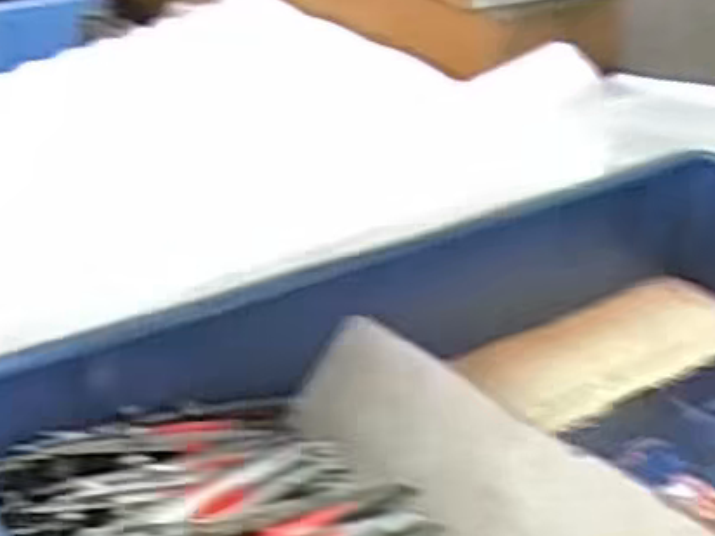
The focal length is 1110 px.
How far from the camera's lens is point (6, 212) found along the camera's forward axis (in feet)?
2.128

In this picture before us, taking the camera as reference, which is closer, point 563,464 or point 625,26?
point 563,464

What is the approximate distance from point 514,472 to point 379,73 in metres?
0.338

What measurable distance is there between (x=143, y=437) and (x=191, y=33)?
17.46 inches

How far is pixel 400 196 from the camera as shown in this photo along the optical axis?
61.8 cm

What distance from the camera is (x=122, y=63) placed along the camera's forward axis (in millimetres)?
715

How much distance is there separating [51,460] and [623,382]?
0.263 m

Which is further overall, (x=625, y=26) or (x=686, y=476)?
(x=625, y=26)

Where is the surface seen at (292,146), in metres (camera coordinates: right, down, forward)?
(-0.038, -0.072, 0.654)

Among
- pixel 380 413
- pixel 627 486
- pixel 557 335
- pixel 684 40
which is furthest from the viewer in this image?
pixel 684 40

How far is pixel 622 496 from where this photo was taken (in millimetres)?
377

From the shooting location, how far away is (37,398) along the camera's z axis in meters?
0.393

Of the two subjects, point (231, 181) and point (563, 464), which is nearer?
point (563, 464)

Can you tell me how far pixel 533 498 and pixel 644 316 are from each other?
196 millimetres

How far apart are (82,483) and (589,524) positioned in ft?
0.563

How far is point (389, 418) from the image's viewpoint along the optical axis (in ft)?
1.431

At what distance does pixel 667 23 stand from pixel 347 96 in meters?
0.246

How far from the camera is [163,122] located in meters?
0.677

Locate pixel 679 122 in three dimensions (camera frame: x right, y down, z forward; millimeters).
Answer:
(167, -76, 571)

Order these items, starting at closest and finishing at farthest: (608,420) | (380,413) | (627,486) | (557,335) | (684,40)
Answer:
(627,486) < (380,413) < (608,420) < (557,335) < (684,40)

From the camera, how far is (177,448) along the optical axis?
0.401 metres

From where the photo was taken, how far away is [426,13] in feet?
2.547

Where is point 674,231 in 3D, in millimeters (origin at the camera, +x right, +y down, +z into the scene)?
(167, -19, 583)
